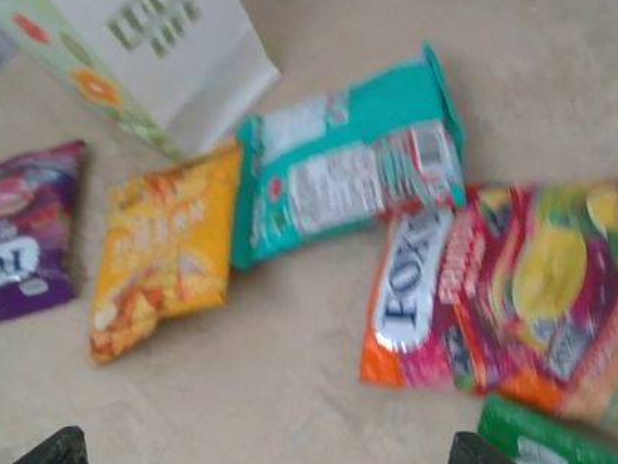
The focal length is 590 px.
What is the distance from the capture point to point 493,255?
12.36 inches

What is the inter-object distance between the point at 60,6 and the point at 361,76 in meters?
0.224

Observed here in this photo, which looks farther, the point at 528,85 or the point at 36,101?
the point at 36,101

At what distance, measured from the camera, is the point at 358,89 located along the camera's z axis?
412 mm

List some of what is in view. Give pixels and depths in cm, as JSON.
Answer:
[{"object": "red packet", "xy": [537, 295], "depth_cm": 29.2}]

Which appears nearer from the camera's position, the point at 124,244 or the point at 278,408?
the point at 278,408

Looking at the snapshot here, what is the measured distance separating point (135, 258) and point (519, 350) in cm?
26.2

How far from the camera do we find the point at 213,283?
0.350 metres

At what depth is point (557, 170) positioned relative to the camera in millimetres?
366

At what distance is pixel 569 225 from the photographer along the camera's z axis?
30.6 cm

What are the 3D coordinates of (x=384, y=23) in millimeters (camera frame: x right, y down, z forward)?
(60, -168, 487)

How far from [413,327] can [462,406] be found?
1.89 inches

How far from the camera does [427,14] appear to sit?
47.5 centimetres

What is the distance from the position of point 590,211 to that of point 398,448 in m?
0.156

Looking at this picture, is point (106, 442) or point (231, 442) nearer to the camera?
point (231, 442)

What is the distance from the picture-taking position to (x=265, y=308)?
381mm

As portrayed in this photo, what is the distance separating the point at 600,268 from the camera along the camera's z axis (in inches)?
11.37

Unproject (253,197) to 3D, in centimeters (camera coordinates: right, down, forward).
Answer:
(-3.9, -2.4, 40.6)
